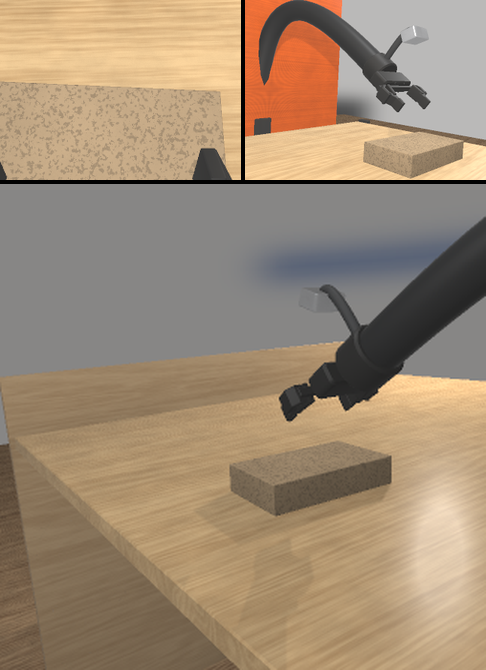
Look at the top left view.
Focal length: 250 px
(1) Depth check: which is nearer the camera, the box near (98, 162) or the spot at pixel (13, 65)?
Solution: the box near (98, 162)
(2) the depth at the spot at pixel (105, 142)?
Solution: 19.5 centimetres
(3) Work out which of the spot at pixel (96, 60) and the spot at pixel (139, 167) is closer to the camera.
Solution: the spot at pixel (139, 167)
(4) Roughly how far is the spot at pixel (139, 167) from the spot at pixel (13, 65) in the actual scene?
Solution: 16.1 centimetres
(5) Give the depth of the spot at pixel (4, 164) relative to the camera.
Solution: 19.1 centimetres
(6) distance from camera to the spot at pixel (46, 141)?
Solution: 19.5 centimetres
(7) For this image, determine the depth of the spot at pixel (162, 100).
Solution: 20.4 centimetres
